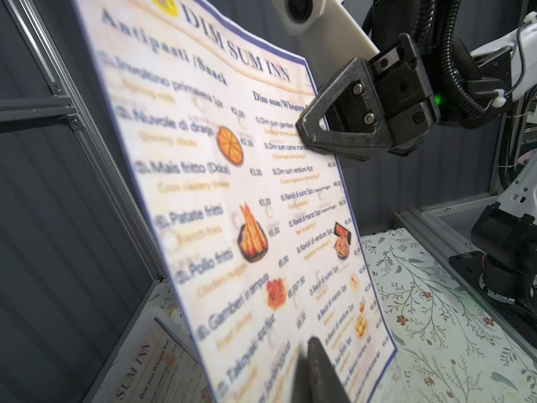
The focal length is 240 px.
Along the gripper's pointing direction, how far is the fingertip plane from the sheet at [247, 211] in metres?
approx. 0.021 metres
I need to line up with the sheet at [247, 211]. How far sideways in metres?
left: 0.013 metres
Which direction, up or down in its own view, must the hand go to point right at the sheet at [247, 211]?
up
